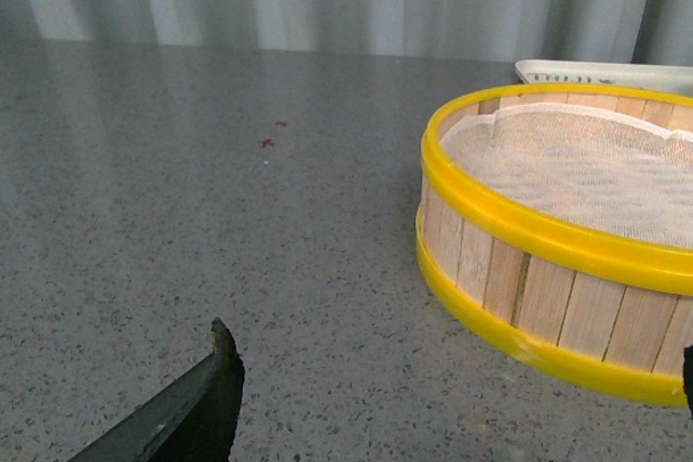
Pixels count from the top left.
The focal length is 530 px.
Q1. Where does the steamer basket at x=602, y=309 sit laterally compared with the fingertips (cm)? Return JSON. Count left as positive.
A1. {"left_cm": -6.1}

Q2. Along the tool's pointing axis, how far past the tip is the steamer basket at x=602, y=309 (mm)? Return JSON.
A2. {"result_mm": 79}

